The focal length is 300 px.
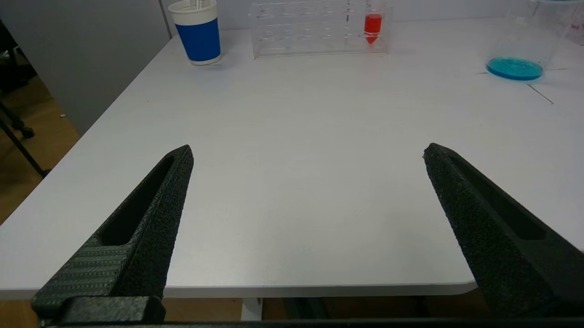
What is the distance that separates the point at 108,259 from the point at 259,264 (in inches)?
7.10

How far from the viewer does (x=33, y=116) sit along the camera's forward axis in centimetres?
207.7

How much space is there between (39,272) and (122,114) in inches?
9.68

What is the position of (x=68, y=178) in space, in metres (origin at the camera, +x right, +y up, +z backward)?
(-0.250, -0.019, -0.330)

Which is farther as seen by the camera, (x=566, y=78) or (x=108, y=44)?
(x=108, y=44)

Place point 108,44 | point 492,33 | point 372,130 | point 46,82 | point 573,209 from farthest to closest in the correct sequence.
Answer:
1. point 46,82
2. point 108,44
3. point 492,33
4. point 372,130
5. point 573,209

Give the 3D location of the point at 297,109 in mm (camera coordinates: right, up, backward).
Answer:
(12, 72, -408)

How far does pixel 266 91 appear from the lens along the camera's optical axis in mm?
450

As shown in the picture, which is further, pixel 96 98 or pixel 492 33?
pixel 96 98

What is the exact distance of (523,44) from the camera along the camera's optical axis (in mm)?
424

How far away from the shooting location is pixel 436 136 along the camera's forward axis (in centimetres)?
34.9

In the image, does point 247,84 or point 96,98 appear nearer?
point 247,84

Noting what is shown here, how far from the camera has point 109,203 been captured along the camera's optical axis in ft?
0.98

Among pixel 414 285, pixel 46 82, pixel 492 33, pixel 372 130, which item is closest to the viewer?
pixel 414 285

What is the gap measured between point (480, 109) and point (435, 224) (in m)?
0.22

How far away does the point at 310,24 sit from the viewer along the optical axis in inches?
22.87

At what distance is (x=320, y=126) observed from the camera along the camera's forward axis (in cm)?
37.5

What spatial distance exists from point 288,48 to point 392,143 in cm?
30.8

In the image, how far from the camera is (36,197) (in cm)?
31.1

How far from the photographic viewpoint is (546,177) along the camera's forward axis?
289 millimetres

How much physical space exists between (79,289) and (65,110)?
1123 mm

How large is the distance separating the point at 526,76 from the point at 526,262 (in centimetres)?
48.5

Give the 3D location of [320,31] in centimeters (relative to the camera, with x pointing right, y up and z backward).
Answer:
(5.9, 25.0, -56.2)
